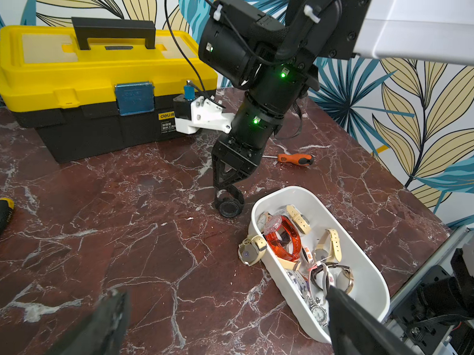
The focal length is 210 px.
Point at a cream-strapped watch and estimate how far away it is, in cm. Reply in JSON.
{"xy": [330, 239], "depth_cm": 38.5}
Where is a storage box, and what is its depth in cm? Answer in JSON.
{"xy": [92, 81], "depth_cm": 33.5}
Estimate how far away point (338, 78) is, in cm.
76.3
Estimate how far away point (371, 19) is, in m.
0.168
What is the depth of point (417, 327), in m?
0.371
